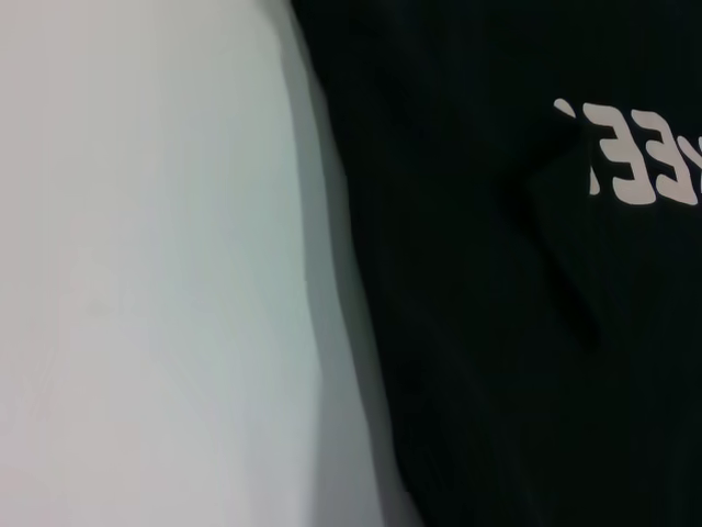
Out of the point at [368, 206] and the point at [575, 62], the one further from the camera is the point at [575, 62].
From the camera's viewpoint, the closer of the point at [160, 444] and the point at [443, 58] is the point at [160, 444].
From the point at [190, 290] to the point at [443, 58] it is 0.139 m.
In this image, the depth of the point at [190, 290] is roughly 0.181 m.
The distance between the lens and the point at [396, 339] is 0.206 m.
